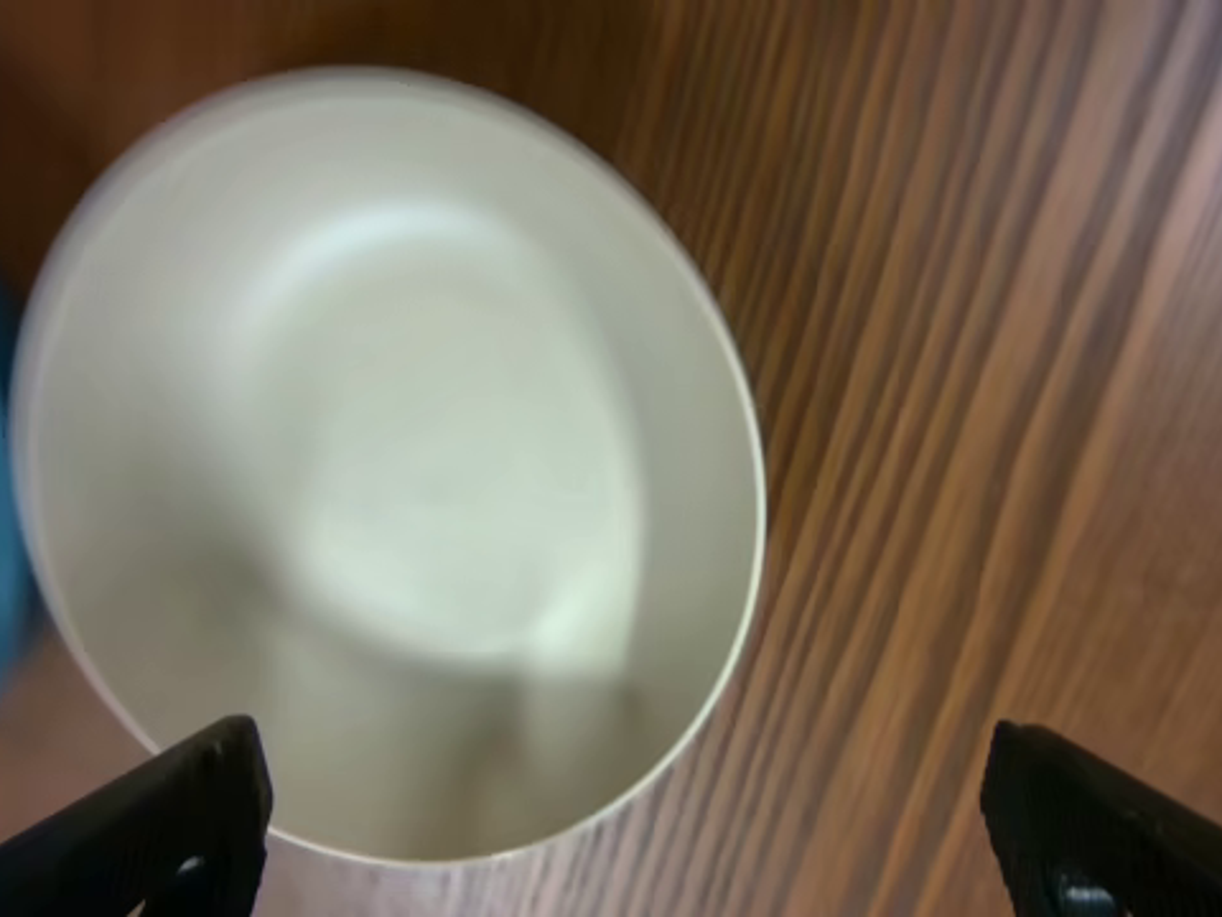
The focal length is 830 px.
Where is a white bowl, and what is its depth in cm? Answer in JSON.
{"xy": [390, 449], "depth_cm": 25.4}
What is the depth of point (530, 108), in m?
0.23
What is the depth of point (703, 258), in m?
0.23
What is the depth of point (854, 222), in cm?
22.0
